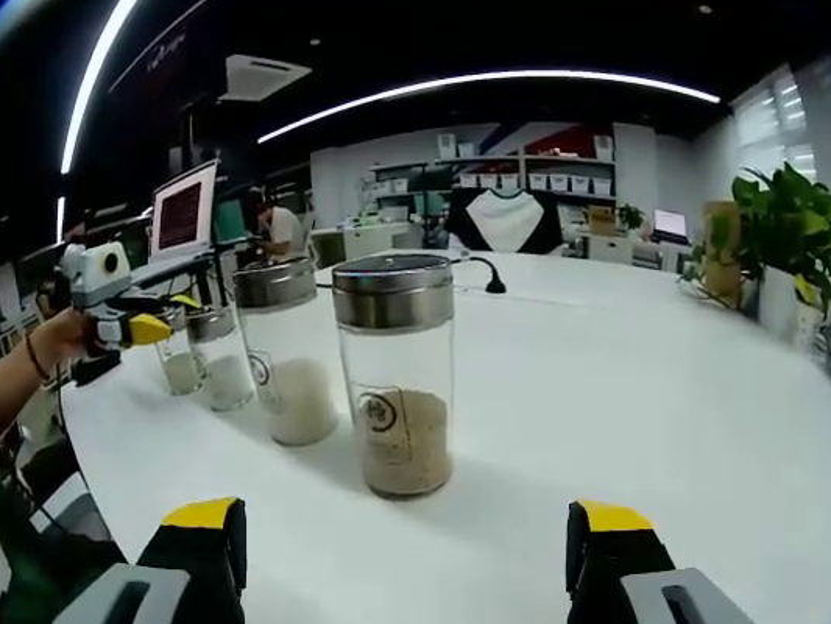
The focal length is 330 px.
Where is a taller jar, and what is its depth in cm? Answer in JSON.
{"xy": [395, 306], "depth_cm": 12.5}
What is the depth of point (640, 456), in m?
0.172
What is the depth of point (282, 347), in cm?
18.7
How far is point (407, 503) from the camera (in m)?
0.166
